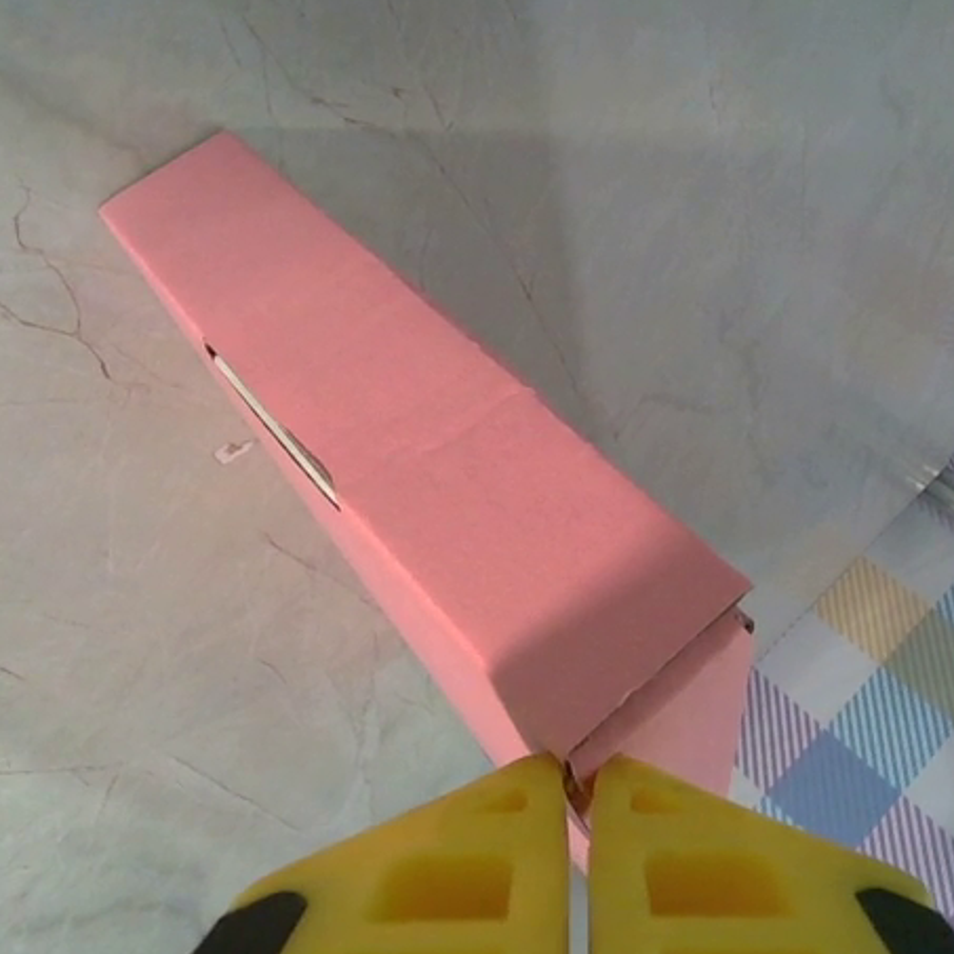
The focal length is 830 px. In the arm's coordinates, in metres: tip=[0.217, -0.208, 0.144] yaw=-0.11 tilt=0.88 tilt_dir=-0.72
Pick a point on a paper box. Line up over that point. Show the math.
Paper box: pixel (434, 468)
Spot straight below the gripper: (415, 641)
Offset right in the image ≈ 0.013 m
Offset up in the image ≈ 0.016 m
Image right, in the arm's axes = (cos(yaw), sin(yaw)) = (cos(-0.11), sin(-0.11)) = (0.994, -0.110)
Image up, in the arm's axes = (-sin(yaw), cos(yaw)) = (0.110, 0.994)
Move = offset right × image right + offset up × image up = 0.013 × (0.994, -0.110) + 0.016 × (0.110, 0.994) = (0.015, 0.014) m
Goal = tip + move = (0.217, -0.208) + (0.015, 0.014) = (0.232, -0.194) m
Length of the move = √(0.015² + 0.014²) = 0.021 m
Already lined up (within 0.02 m)? 0.021 ≥ 0.02, so no
